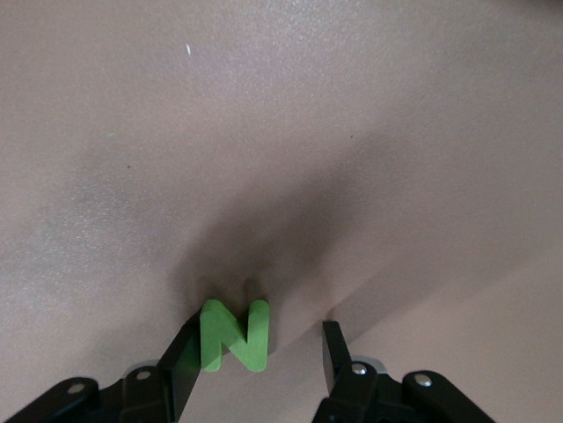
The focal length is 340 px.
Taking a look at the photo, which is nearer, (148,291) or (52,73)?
(52,73)

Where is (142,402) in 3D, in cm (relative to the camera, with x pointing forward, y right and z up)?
(9.3, -3.9, -5.2)

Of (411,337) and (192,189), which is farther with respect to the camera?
(411,337)

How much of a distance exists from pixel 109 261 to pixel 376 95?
0.127 metres

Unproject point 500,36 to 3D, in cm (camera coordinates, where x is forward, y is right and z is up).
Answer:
(12.5, 8.0, 6.5)

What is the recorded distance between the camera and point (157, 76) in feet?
0.402

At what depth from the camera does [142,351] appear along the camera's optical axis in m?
0.155

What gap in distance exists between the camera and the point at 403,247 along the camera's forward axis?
0.147 m

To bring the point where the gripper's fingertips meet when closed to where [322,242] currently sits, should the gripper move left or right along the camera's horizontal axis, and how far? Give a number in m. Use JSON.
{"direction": "right", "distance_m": 0.027}

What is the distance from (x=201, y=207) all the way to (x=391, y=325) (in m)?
0.102

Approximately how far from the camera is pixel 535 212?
0.478 ft

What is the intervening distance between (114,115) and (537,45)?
0.160 meters

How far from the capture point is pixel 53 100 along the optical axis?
123mm

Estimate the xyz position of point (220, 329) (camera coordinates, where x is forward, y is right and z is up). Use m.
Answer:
(0.146, -0.027, -0.050)

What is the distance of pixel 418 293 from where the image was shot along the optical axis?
15.4 centimetres

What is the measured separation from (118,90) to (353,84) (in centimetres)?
8.7

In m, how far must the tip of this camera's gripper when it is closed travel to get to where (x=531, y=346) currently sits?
0.133

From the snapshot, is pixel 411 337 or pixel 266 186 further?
pixel 411 337

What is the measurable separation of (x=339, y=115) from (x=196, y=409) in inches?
6.00

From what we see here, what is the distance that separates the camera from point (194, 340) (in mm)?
146

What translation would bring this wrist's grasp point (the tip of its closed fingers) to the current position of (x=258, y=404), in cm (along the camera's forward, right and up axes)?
(0.3, -0.2, -3.5)

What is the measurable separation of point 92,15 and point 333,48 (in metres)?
0.085

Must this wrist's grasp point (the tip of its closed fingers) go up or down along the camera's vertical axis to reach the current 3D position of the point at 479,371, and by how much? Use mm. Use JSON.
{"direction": "down", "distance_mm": 19}

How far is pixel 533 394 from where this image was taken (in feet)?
0.568

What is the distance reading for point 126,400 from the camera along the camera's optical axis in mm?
97
